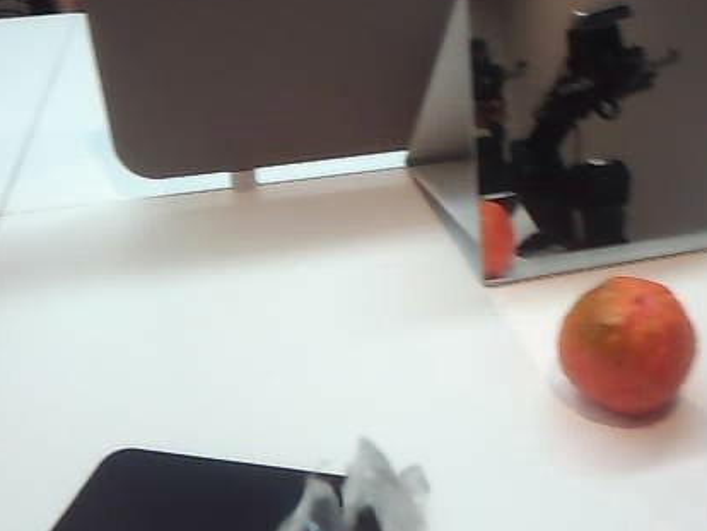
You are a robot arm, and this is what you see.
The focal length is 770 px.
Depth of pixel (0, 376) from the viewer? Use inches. 19.5 inches
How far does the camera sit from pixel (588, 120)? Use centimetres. 52.9 centimetres
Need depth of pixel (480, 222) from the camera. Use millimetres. 534 millimetres
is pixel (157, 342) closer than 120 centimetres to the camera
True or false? true
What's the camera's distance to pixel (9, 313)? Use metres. 0.552 metres
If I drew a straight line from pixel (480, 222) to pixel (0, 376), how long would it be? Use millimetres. 318 millimetres
